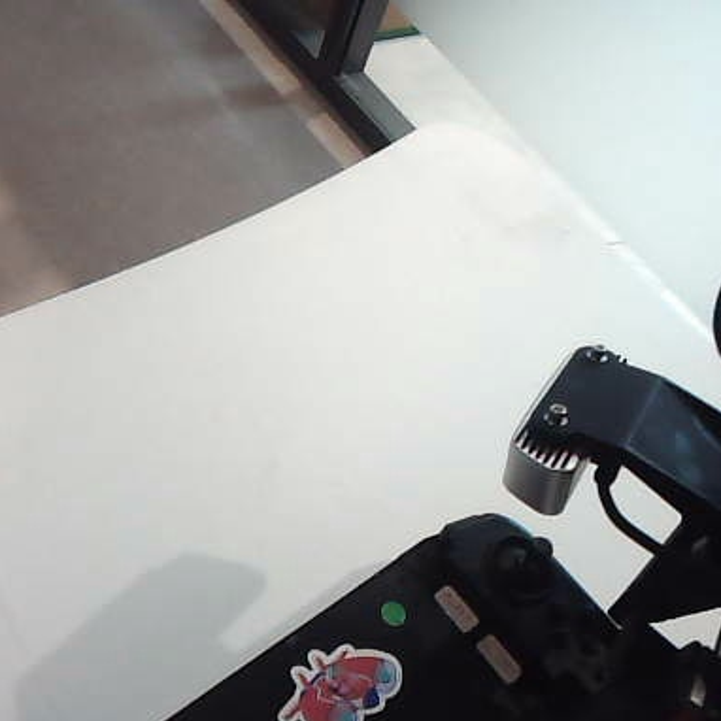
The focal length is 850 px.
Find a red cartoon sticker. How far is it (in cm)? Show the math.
Position in the image: (348, 684)
Endpoints: (294, 680), (382, 706)
Apparent span = √((382 − 294)² + (706 − 680)²) = 92 px
Real span ≈ 3.4 cm
Depth = focal length × real span ÷ apparent span = 850 × 3.4 ÷ 92 = 31.4 cm
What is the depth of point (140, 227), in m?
1.50
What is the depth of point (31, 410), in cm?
36.9
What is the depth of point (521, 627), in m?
0.34
